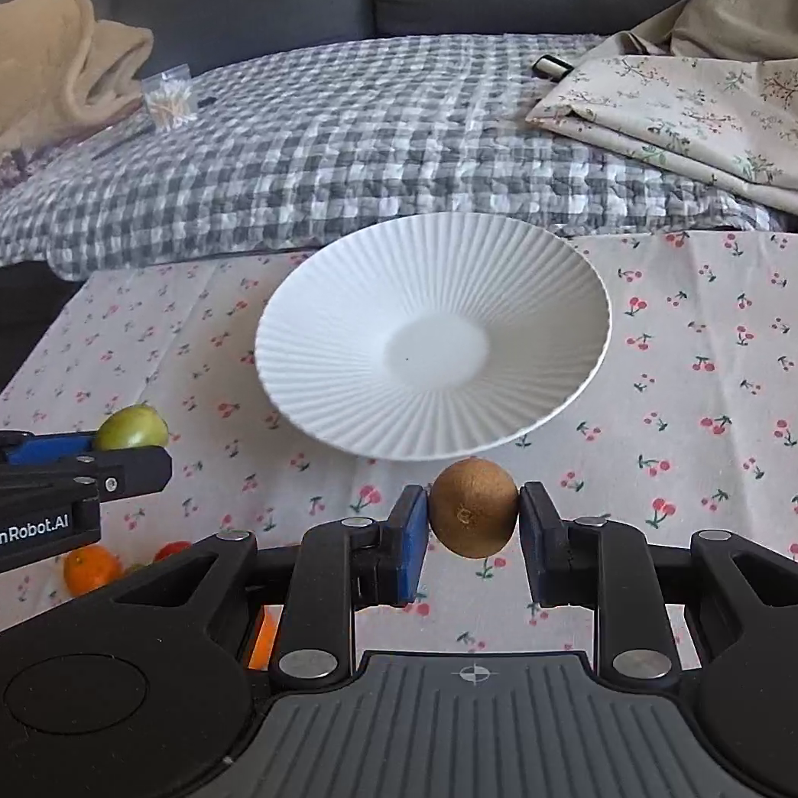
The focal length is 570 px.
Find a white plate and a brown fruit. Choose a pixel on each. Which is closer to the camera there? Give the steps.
White plate: at (426, 337), depth: about 38.0 cm
Brown fruit: at (473, 499), depth: about 13.4 cm
Depths: 13.4 < 38.0
Closer to the camera: brown fruit
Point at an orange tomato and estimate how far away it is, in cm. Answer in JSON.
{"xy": [91, 568], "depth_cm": 25.5}
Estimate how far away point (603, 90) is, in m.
0.504
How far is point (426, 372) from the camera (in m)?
0.358
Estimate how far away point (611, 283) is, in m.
0.404
